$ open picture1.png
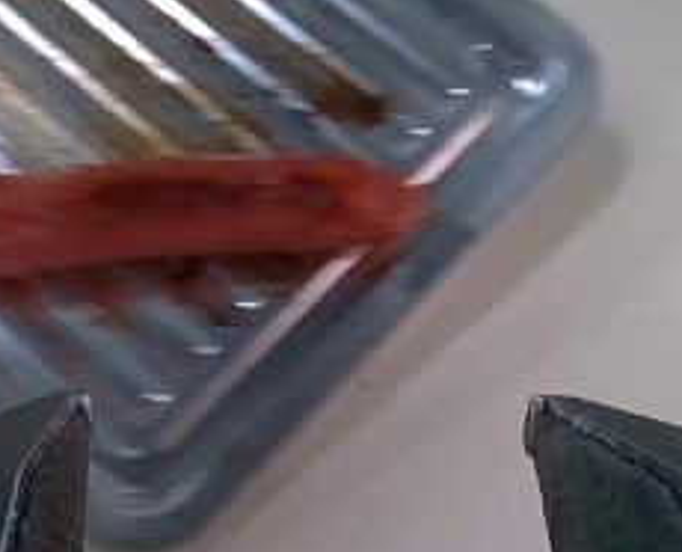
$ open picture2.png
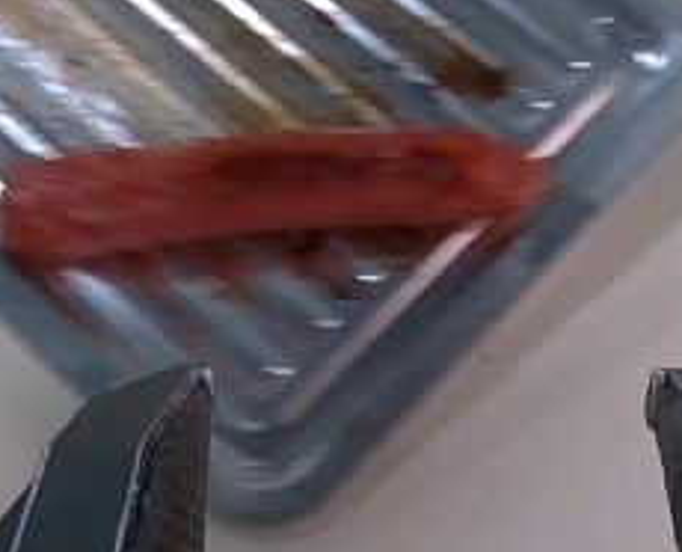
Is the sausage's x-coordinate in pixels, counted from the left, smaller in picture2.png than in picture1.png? No
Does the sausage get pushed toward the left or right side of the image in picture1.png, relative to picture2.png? Left
